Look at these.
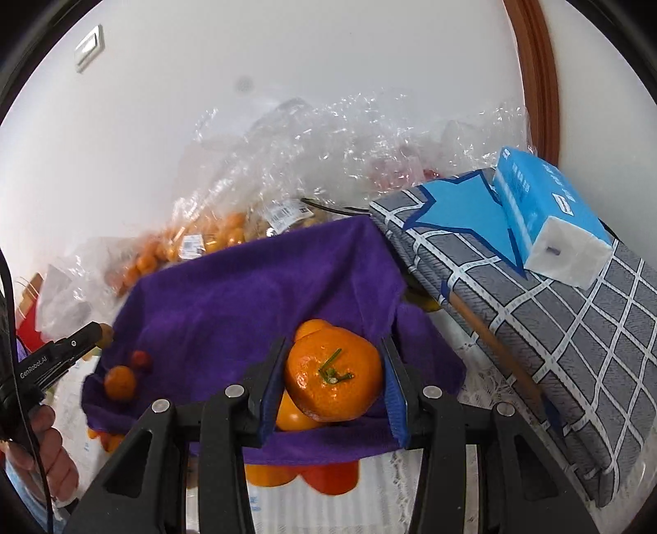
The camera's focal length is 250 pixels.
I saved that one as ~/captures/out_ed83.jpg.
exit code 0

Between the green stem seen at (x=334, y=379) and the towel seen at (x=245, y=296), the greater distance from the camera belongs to the towel.
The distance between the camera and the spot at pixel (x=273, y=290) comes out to 10 in.
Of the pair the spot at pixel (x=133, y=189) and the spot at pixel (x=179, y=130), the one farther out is the spot at pixel (x=133, y=189).
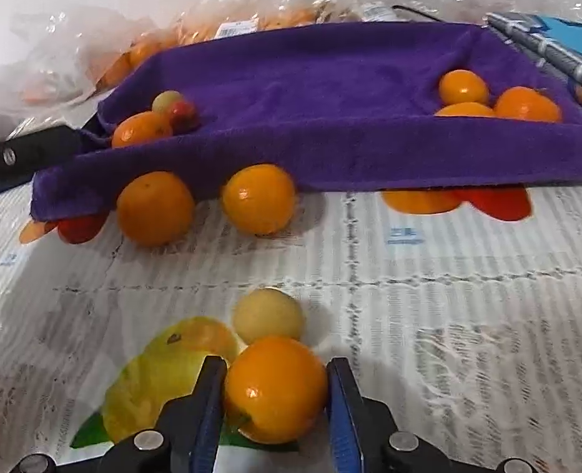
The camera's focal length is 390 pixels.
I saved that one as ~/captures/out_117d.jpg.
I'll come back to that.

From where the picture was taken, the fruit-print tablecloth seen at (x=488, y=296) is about 6 in away.
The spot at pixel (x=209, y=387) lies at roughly 4 in from the camera.
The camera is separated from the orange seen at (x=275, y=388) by 4 in.
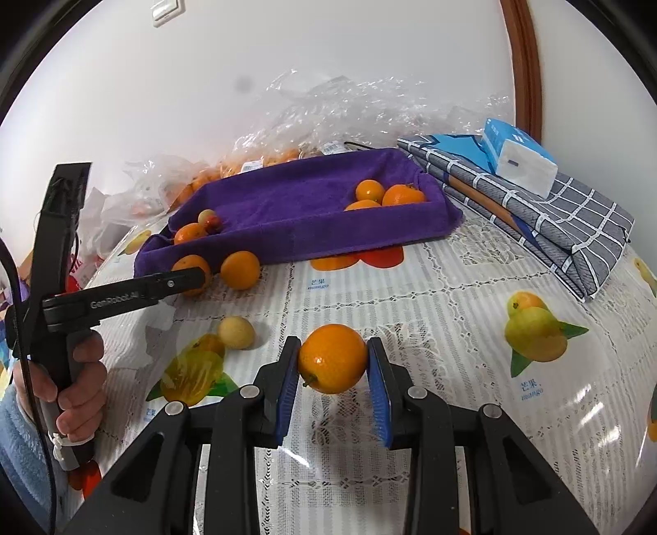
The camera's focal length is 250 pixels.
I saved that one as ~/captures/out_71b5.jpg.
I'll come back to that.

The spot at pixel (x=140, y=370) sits 6 in from the camera.
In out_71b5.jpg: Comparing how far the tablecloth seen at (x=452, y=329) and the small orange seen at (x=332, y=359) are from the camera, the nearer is the small orange.
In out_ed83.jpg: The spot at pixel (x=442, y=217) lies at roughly 8 in from the camera.
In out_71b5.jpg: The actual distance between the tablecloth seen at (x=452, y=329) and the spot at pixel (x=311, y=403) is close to 4 in.
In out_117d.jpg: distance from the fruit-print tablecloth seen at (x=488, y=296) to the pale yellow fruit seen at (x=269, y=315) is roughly 3 in
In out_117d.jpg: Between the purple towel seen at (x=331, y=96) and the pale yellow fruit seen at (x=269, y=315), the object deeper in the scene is the purple towel.
